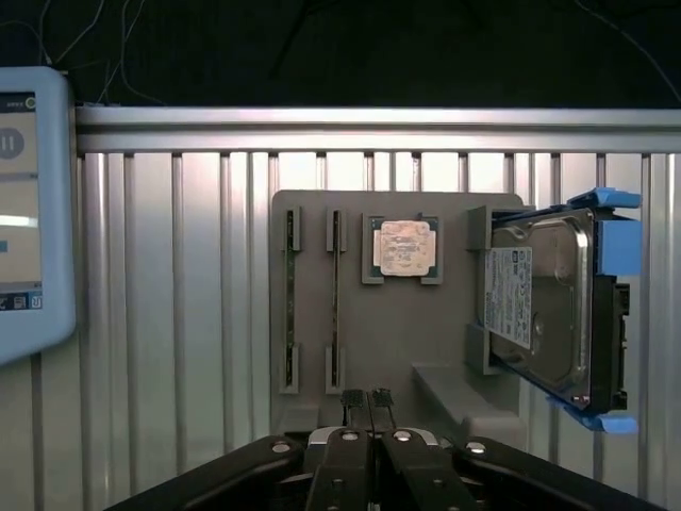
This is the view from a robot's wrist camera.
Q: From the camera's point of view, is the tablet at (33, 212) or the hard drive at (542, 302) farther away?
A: The tablet.
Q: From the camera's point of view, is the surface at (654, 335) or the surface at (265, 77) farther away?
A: The surface at (265, 77).
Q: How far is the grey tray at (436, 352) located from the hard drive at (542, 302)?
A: 4.9 in.
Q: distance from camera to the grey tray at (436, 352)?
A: 13.6 in.
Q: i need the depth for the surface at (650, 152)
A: 14.0 in.
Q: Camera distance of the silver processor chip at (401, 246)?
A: 13.0 in.
